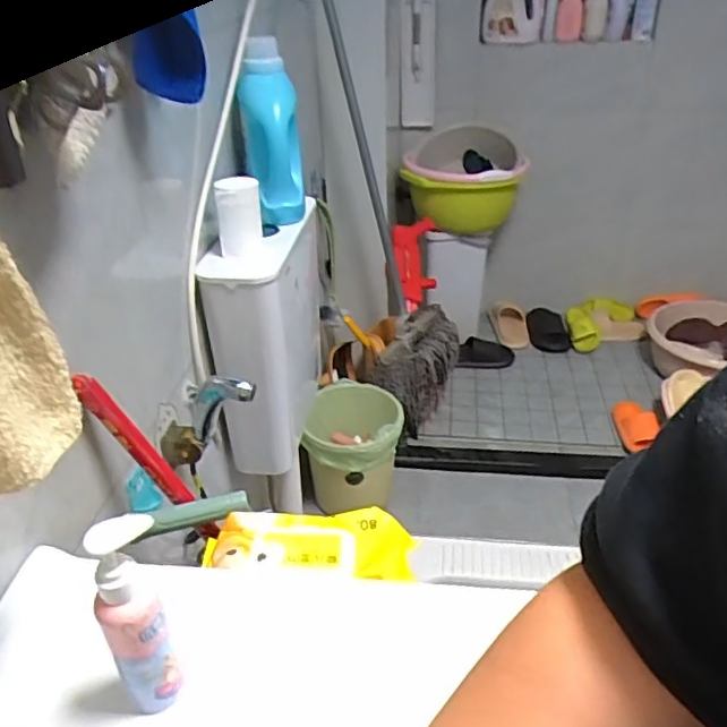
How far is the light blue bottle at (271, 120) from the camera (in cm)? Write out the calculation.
Endpoints: (258, 36), (284, 226)
Physical size ≈ 27.9 cm
Size in pixels = √((284 − 258)² + (226 − 36)²) = 192 px
Focal length ≈ 670 px
Distance from the camera = focal length × physical size ÷ size in pixels = 670 × 27.9 ÷ 192 = 97.4 cm
